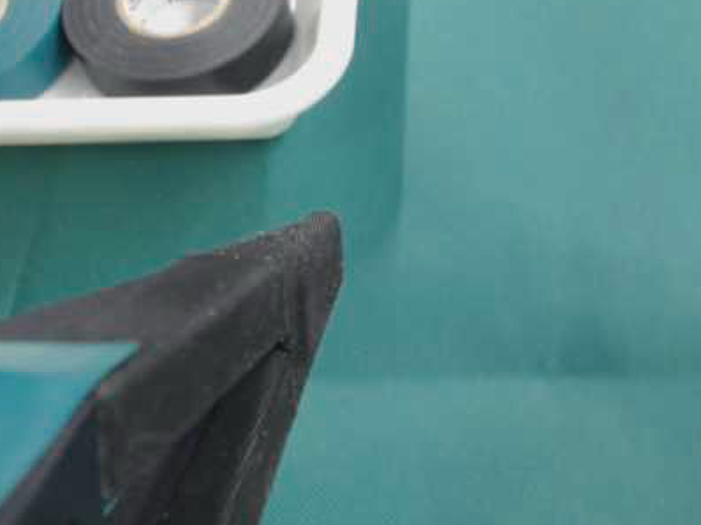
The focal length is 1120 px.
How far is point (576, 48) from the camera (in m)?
0.380
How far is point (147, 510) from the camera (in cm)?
12.8
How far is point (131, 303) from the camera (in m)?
0.118
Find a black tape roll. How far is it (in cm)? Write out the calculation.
Location: (177, 9)
Edges: (64, 7), (287, 7)
Apparent size = 287 - 64 = 223 px
Physical size ≈ 7.2 cm
Distance from the camera = focal length * physical size / apparent size = 1120 * 7.2 / 223 = 36.2 cm
